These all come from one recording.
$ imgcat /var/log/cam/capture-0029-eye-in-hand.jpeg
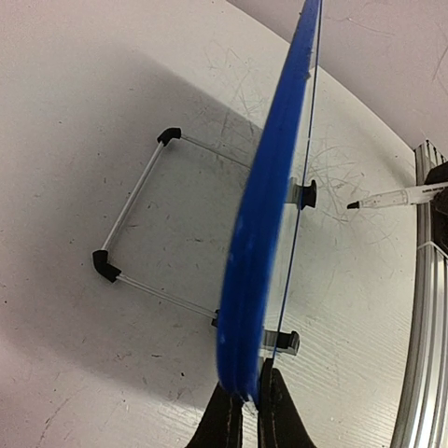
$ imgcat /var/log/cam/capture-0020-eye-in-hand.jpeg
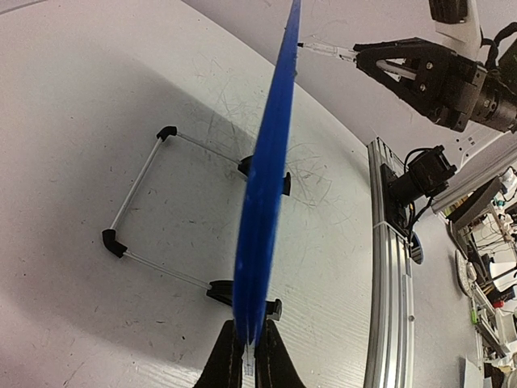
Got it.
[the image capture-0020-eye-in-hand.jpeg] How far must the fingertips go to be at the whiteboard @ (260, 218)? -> I estimate 5.9cm.
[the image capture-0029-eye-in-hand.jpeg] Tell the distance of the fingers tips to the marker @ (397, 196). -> Roughly 12.7cm.
